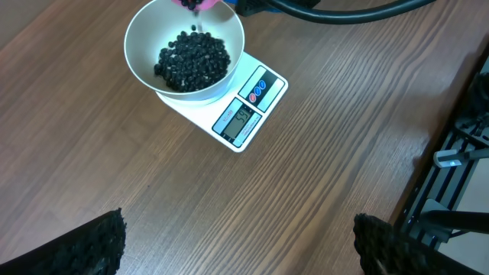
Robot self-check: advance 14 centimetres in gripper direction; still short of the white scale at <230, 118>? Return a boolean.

true

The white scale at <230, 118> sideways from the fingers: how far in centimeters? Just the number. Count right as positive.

-2.4

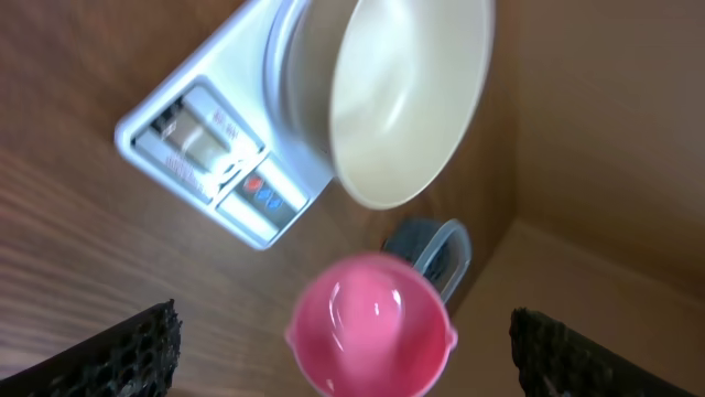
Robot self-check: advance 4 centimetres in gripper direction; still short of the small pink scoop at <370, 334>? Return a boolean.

true

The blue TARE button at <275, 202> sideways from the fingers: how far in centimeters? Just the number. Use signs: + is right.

-6.2

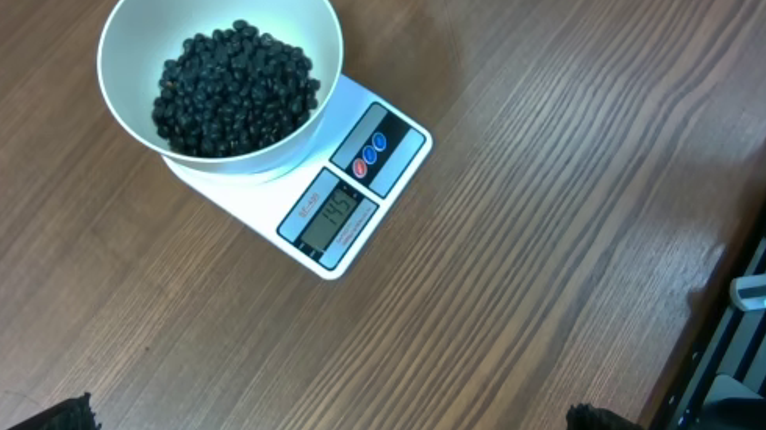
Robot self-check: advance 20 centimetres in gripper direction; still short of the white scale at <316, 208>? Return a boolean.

true

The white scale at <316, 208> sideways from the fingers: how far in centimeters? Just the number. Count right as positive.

-2.3

